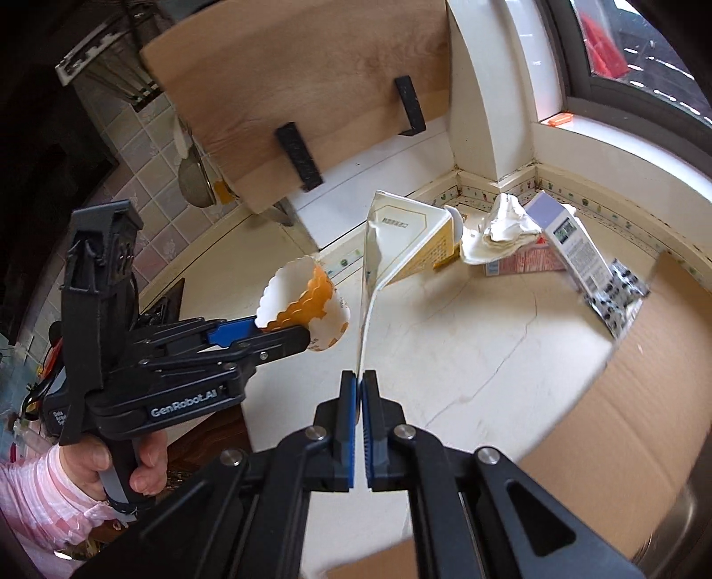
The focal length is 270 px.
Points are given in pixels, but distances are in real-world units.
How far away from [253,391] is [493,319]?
0.29 meters

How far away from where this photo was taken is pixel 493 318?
24.9 cm

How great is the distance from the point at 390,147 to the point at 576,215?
0.28 meters

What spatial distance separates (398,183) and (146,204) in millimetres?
707

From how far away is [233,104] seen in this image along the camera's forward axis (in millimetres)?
166

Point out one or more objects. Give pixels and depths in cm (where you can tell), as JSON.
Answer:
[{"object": "cardboard box", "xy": [623, 392]}, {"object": "flattened yellow-and-white toothpaste box", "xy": [400, 249]}, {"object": "black-and-white wrapper", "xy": [623, 294]}, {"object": "wooden board", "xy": [289, 89], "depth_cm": 18.2}, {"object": "purple-and-white box", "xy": [574, 245], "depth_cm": 18.5}]

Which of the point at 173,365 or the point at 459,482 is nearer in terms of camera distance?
the point at 459,482

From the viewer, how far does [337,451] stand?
2.96 inches

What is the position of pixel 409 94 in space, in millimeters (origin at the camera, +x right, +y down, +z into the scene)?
(60, -238, 235)

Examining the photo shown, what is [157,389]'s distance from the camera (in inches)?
3.67

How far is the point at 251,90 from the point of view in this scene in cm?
16.5

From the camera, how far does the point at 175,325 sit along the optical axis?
0.18 metres

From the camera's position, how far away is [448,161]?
0.37 m

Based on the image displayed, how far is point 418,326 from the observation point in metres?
0.28

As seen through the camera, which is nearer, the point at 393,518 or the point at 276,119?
the point at 393,518

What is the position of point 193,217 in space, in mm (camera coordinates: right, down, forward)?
(-479, -260, 669)

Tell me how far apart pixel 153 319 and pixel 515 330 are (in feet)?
2.46
